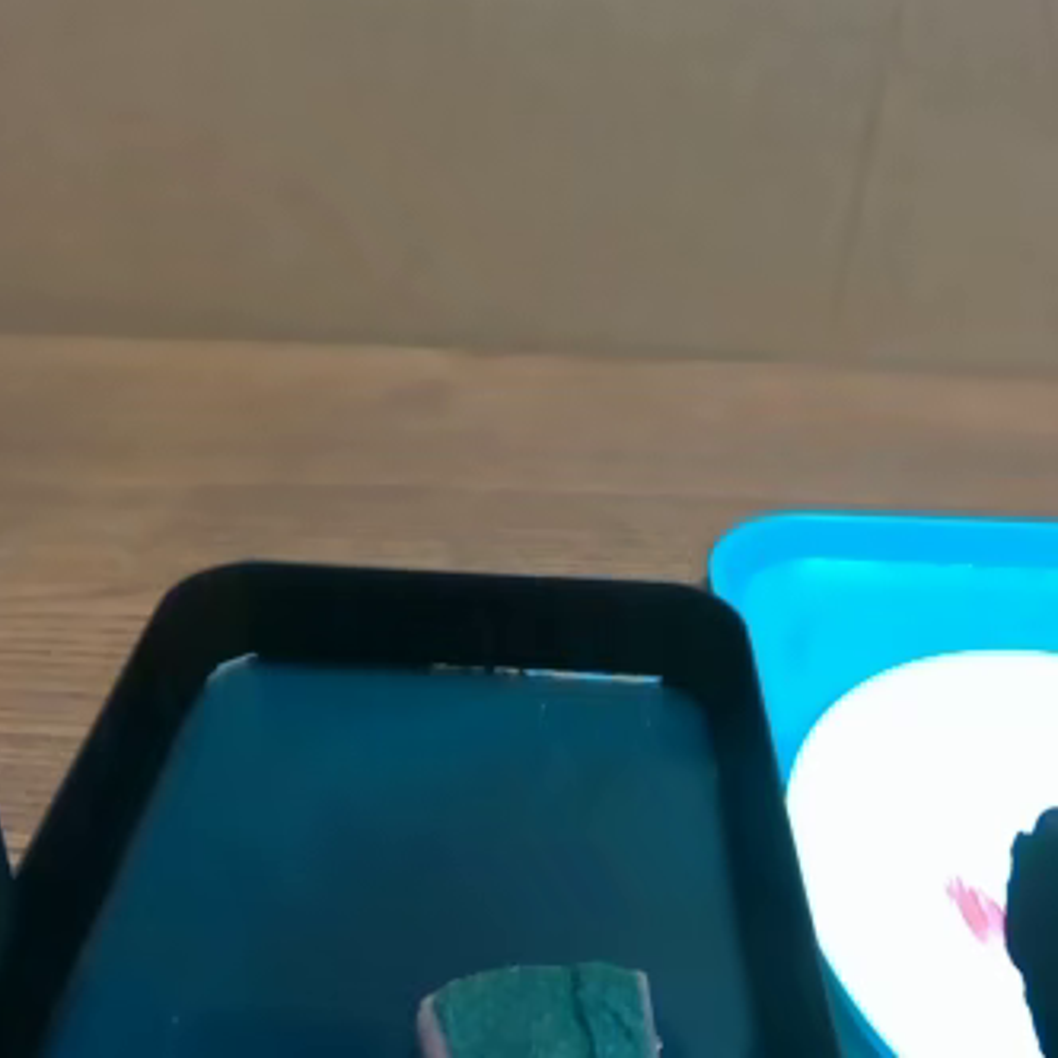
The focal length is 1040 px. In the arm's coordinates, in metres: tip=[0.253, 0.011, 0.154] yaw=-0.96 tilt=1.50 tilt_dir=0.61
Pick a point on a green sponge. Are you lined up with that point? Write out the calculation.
Green sponge: pixel (521, 1011)
Spot straight below the gripper: below the picture
Error right in the picture ≈ 0.007 m
Error up in the picture ≈ 0.073 m
Picture right, in the arm's axes = (cos(yaw), sin(yaw)) = (cos(-0.96), sin(-0.96)) = (0.574, -0.819)
Picture up, in the arm's axes = (-sin(yaw), cos(yaw)) = (0.819, 0.574)
Move = error right × picture right + error up × picture up = 0.007 × (0.574, -0.819) + 0.073 × (0.819, 0.574) = (0.064, 0.036) m
Goal = tip + move = (0.253, 0.011) + (0.064, 0.036) = (0.317, 0.047) m
Distance to move = √(0.064² + 0.036²) = 0.073 m
Lined up (within 0.02 m)? 0.073 ≥ 0.02, so no
